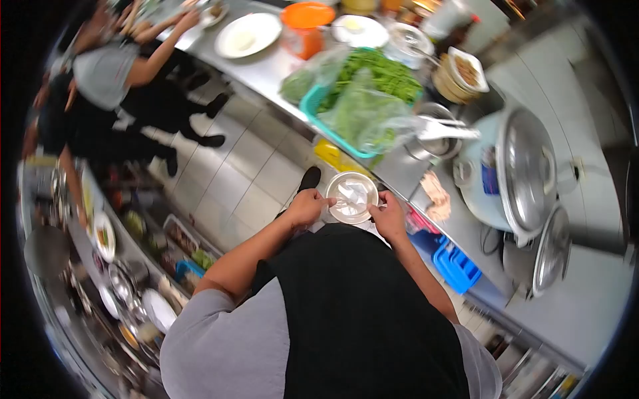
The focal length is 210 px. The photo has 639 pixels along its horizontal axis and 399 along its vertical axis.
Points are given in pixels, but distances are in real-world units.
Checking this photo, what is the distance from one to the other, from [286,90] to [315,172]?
35.33 inches

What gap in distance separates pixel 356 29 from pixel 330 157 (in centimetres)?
70.9

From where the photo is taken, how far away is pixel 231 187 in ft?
4.75

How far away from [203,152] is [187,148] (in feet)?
0.60

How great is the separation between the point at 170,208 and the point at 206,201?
0.41 m

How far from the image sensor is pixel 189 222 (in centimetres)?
143.7

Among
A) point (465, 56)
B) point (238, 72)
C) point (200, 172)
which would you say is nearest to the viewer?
point (465, 56)

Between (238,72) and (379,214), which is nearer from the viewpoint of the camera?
(379,214)

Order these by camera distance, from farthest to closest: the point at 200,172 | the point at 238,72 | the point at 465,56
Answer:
the point at 200,172, the point at 238,72, the point at 465,56

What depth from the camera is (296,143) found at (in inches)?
57.26

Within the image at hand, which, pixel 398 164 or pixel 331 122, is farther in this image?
pixel 398 164

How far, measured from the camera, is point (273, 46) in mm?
589

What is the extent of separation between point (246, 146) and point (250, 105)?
32.9 centimetres

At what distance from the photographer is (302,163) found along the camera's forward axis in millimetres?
1461

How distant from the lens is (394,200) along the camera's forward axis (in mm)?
518

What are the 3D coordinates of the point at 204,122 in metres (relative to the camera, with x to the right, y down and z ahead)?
(-1.007, -0.605, 1.347)

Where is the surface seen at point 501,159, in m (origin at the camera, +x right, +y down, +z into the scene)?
(0.461, -0.100, 0.399)

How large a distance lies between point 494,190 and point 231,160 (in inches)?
64.91

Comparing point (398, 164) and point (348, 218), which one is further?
point (398, 164)

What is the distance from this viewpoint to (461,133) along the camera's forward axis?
1.746 ft

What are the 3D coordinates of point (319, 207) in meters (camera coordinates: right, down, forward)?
(-0.024, 0.023, 0.465)

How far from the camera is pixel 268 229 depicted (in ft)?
1.44

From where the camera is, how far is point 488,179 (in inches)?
18.61
